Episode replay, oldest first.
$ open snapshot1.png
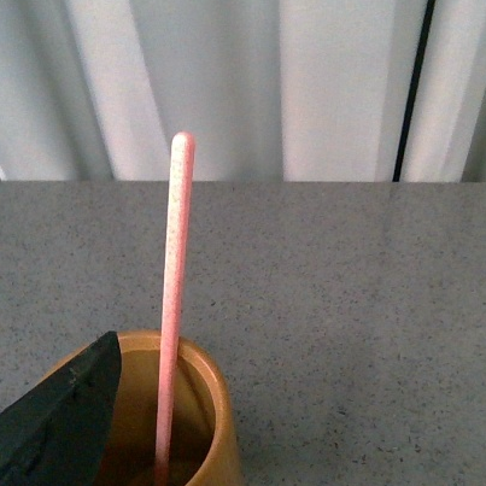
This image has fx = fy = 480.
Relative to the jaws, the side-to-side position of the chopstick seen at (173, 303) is 0.05 m to the left.
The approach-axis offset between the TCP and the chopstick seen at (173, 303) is 0.08 m.
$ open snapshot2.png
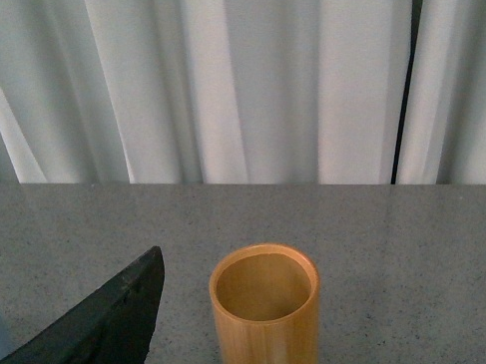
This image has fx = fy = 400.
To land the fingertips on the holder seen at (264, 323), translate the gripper 0.02 m to the left, 0.15 m down and 0.10 m forward.
